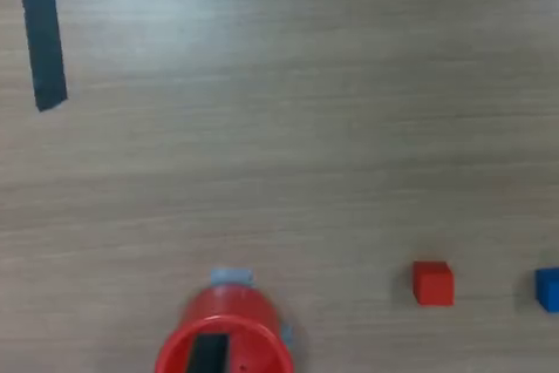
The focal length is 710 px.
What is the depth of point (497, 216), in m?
0.558
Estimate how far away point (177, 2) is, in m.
0.524
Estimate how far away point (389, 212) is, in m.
0.554
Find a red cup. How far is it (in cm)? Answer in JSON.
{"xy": [232, 309], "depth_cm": 50.1}
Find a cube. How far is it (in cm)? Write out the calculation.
Location: (558, 285)
Opposite edges: (558, 268), (558, 312)
Size in the image = 312 - 268 = 44 px
Physical size ≈ 3.4 cm
Depth = focal length * physical size / size in the image = 710 * 3.4 / 44 = 54.9 cm
